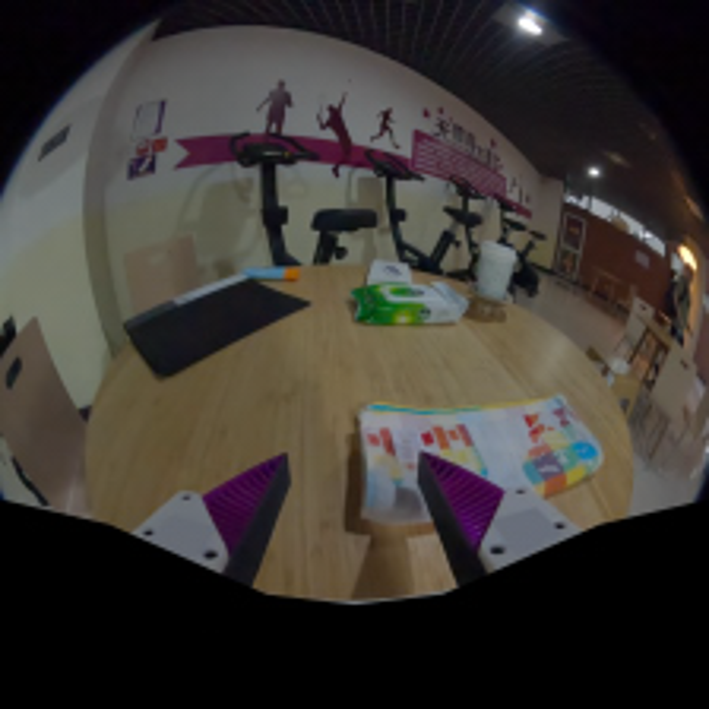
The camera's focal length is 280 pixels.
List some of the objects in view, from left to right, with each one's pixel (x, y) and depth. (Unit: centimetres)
1. wooden chair: [156, 273]; 95.8 cm
2. black mat: [172, 337]; 37.9 cm
3. black exercise bike: [270, 153]; 117.1 cm
4. blue and orange tube: [283, 273]; 64.3 cm
5. green wet wipes pack: [381, 305]; 47.0 cm
6. white box: [387, 270]; 67.5 cm
7. black exercise bike: [390, 169]; 181.9 cm
8. white cup: [495, 264]; 50.9 cm
9. black exercise bike: [527, 276]; 362.9 cm

